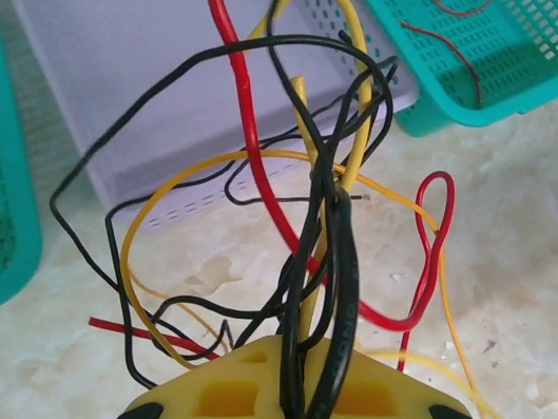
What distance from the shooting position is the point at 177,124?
37.8 centimetres

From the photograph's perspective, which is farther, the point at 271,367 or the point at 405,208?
the point at 405,208

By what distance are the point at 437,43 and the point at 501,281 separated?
0.258 m

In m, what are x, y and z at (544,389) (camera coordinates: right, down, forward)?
(0.231, 0.157, 0.349)

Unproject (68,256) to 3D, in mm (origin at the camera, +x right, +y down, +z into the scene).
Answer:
(-168, 38, 334)

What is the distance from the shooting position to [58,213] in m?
0.342

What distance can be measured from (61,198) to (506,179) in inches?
16.33

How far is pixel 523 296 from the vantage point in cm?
37.3

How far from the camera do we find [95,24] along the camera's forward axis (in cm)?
39.8

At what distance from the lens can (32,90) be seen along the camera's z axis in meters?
0.373

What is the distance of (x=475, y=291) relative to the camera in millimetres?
369

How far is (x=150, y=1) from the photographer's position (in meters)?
0.414

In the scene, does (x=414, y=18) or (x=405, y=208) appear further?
(x=414, y=18)

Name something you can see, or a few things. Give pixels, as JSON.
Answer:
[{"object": "cables", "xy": [345, 260]}]

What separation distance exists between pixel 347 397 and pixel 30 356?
318 mm

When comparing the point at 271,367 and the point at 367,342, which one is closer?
the point at 271,367

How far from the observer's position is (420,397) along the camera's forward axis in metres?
0.065

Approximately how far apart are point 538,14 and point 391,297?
35.1 centimetres
